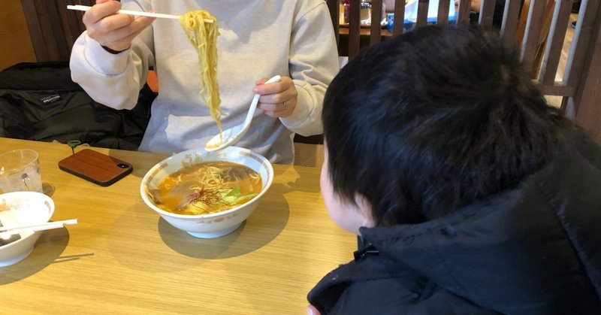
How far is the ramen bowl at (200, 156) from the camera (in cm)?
102.9
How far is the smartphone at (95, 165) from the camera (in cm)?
124.1
